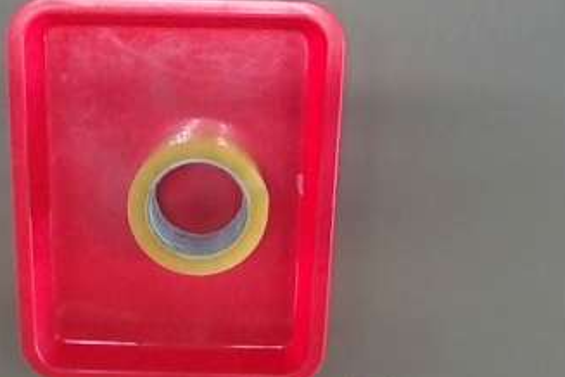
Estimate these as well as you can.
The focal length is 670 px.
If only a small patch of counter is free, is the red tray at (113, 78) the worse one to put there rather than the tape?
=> yes
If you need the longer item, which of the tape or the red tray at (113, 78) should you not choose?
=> the tape
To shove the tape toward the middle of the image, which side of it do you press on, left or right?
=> left
